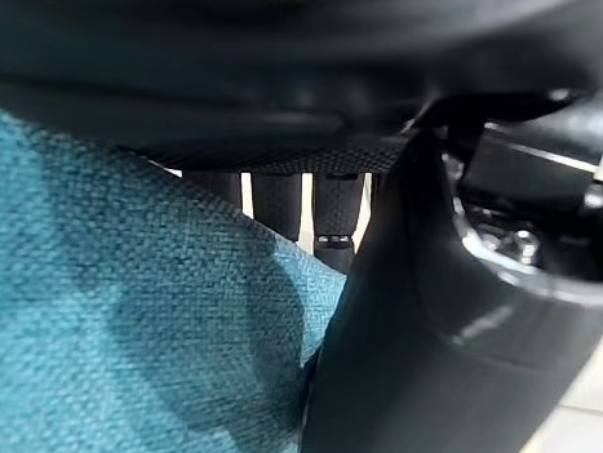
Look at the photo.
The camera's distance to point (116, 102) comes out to 6.3 centimeters.
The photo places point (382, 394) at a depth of 7.3 centimeters.
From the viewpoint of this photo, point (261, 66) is 5.7 centimeters away.
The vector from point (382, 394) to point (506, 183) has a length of 4.4 centimeters.
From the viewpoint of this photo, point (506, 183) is 6.2 centimeters away.
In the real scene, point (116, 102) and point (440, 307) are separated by 6.1 centimeters, point to point.
